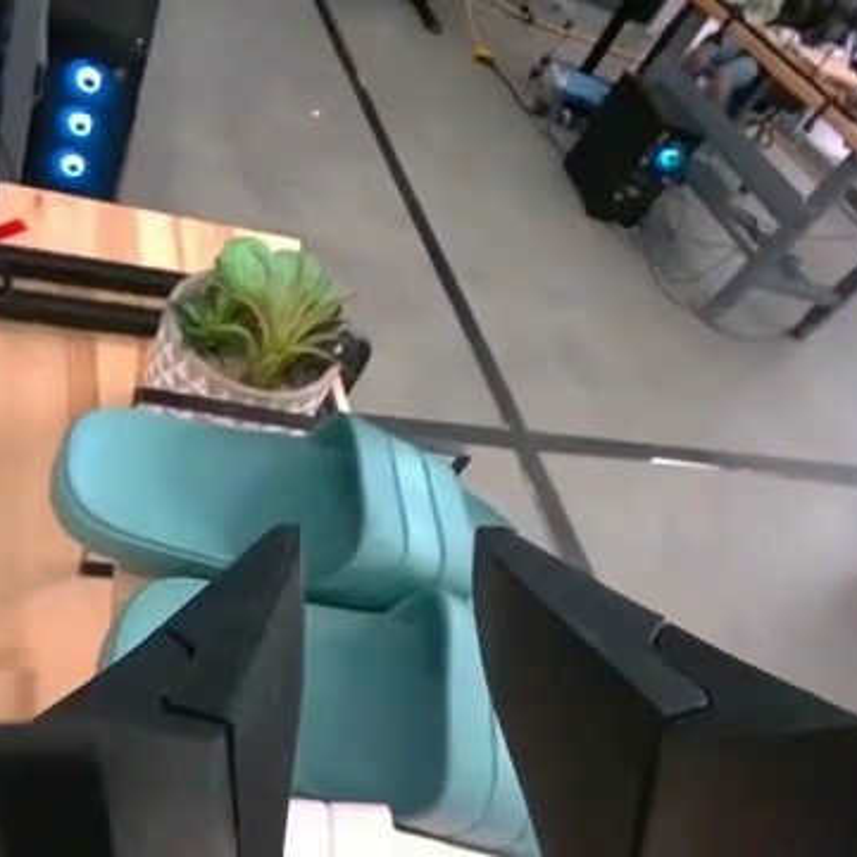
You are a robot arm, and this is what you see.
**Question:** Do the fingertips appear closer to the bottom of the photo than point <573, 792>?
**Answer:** No.

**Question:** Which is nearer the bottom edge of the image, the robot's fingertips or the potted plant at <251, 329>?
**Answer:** The robot's fingertips are closer to the bottom edge than the potted plant at <251, 329>.

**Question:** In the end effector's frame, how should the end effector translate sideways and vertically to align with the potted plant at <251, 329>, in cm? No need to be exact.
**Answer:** The in-plane displacement from the gripper axis to the potted plant at <251, 329> amounts to 7 cm to the left and 7 cm down.

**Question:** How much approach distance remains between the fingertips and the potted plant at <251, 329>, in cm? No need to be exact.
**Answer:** Looks like 41 cm.

